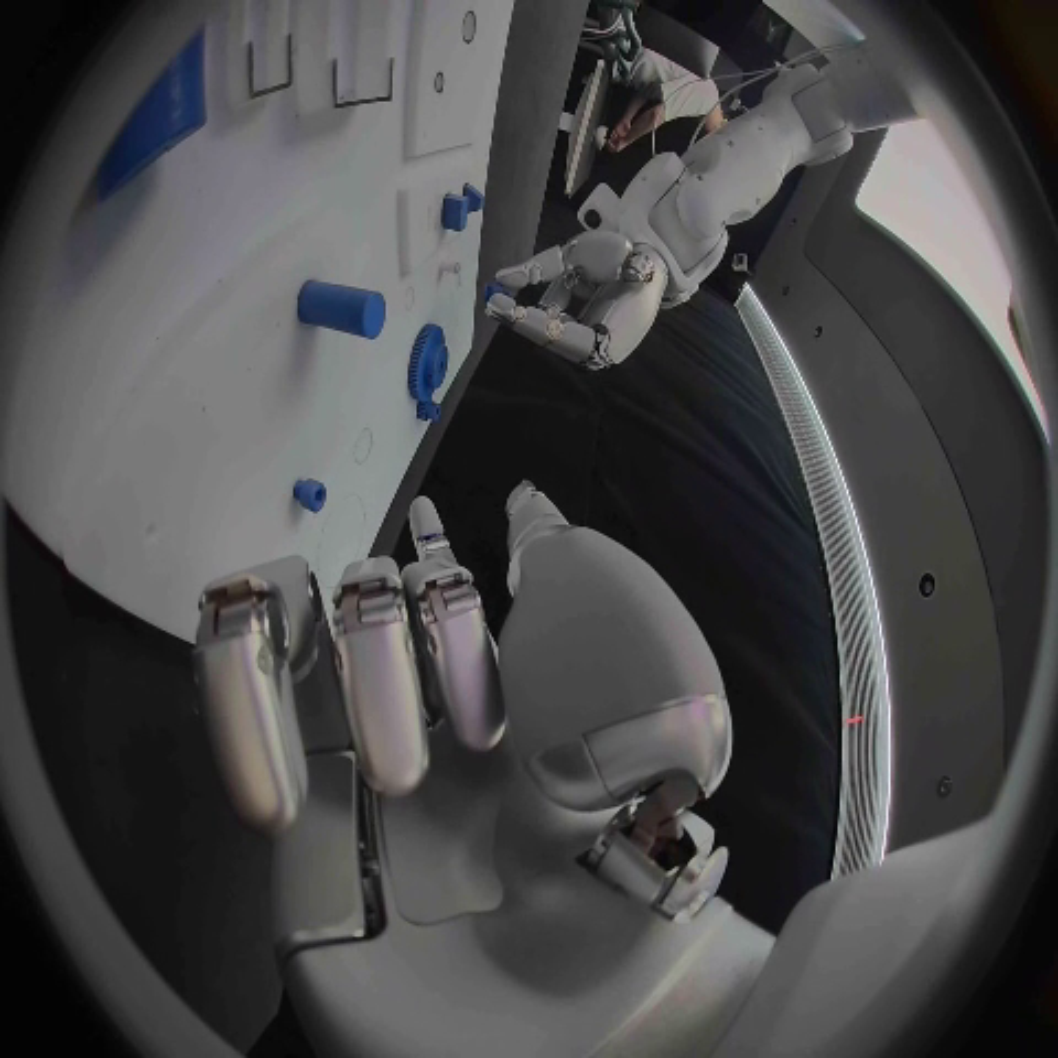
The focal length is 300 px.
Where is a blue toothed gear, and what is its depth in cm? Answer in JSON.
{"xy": [428, 364], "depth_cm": 24.9}
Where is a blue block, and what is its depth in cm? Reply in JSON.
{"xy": [331, 307], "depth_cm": 9.1}
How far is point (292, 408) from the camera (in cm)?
10.9
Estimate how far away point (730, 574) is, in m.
0.88
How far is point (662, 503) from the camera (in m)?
0.91
